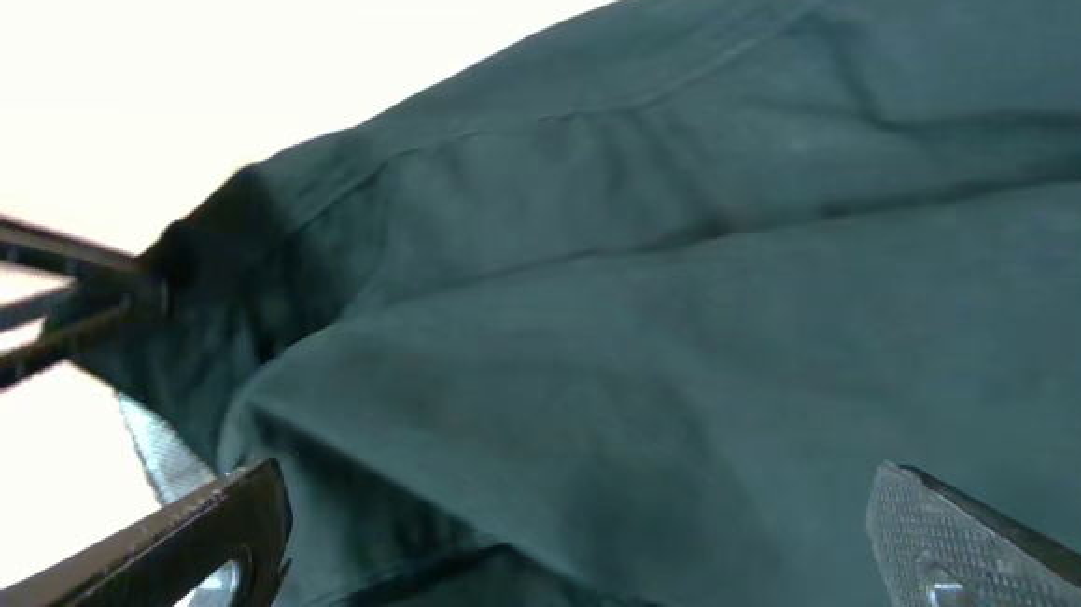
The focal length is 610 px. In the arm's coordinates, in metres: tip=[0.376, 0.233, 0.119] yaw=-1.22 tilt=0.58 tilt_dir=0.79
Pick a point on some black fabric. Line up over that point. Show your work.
Black fabric: pixel (760, 243)
Spot straight below the gripper: (680, 404)
Offset right in the image ≈ 0.027 m
Offset up in the image ≈ 0.055 m
Image right, in the arm's axes = (cos(yaw), sin(yaw)) = (cos(-1.22), sin(-1.22)) = (0.344, -0.939)
Image up, in the arm's axes = (-sin(yaw), cos(yaw)) = (0.939, 0.344)
Move = offset right * image right + offset up * image up = 0.027 * (0.344, -0.939) + 0.055 * (0.939, 0.344) = (0.061, -0.006) m
Target = tip + move = (0.376, 0.233) + (0.061, -0.006) = (0.437, 0.227) m
Length of the move = sqrt(0.061^2 + (-0.006)^2) = 0.061 m
Lined up to begin with (within 0.02 m)? 0.061 >= 0.02, so no
